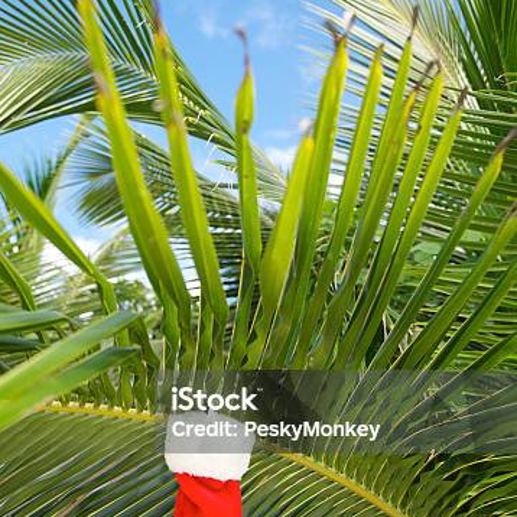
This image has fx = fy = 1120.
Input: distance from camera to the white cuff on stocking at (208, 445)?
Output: Its depth is about 192.1 centimetres.
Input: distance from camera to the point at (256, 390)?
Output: Its depth is about 195.7 centimetres.
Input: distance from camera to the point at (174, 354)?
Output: Its depth is about 192.8 centimetres.
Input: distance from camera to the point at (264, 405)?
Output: Its depth is about 198.9 centimetres.
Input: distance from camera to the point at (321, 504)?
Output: Its depth is about 230.1 centimetres.
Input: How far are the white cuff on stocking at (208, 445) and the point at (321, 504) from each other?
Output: Best guess: 47.9 centimetres.
